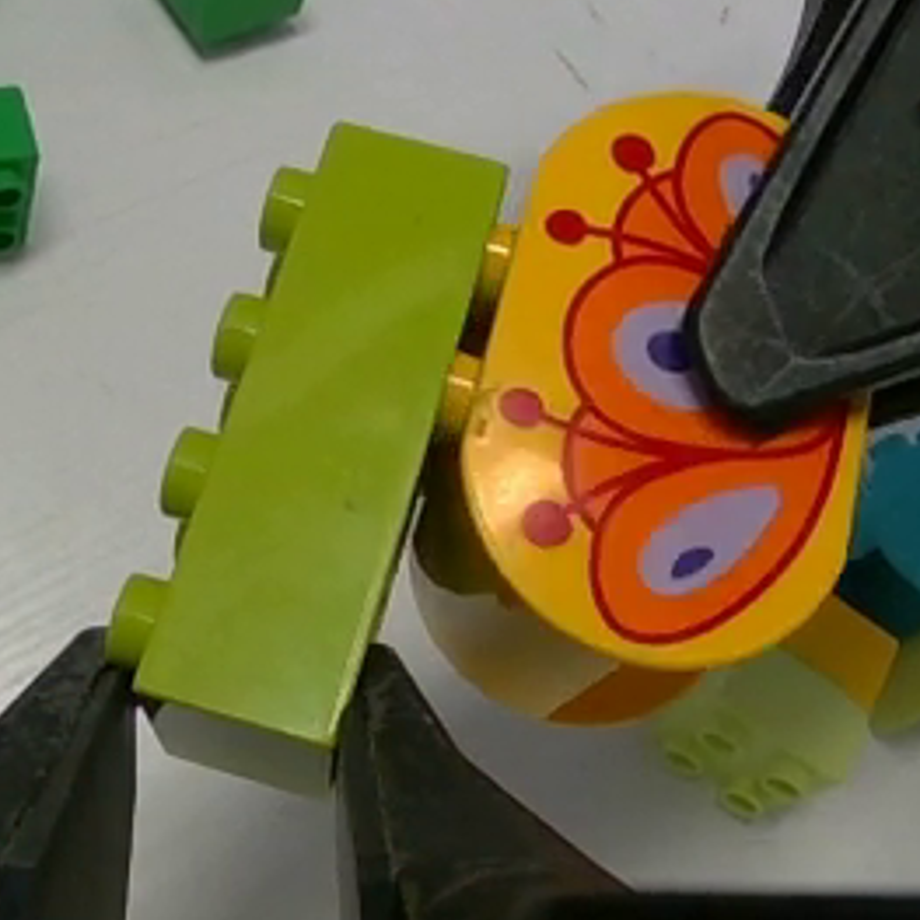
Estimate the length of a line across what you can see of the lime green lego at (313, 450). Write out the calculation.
Real size: about 2.0 cm
Edges: (222, 421), (418, 485)
Size in the image = sqrt((418 - 222)^2 + (485 - 421)^2) = 206 px
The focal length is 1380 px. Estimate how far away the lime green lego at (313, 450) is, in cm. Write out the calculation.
Depth = focal length * real size / size in the image = 1380 * 2.0 / 206 = 13.4 cm
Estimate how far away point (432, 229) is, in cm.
14.1
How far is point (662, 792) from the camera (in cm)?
30.2
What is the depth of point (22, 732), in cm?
11.2
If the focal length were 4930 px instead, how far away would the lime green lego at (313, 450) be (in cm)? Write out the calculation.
Depth = focal length * real size / size in the image = 4930 * 2.0 / 206 = 47.9 cm
